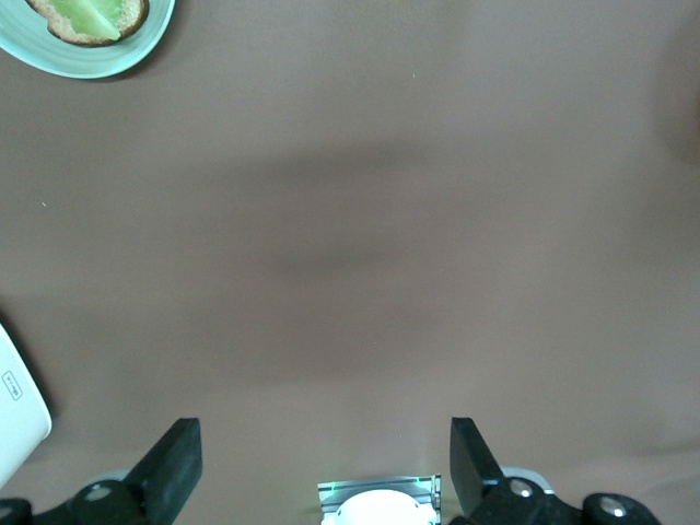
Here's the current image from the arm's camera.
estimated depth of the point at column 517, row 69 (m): 0.420
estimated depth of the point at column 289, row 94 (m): 0.421
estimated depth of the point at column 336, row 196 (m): 0.465
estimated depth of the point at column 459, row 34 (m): 0.405
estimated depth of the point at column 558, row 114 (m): 0.440
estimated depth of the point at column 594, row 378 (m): 0.589
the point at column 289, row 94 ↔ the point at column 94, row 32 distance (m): 0.172
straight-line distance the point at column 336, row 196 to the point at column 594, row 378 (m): 0.444
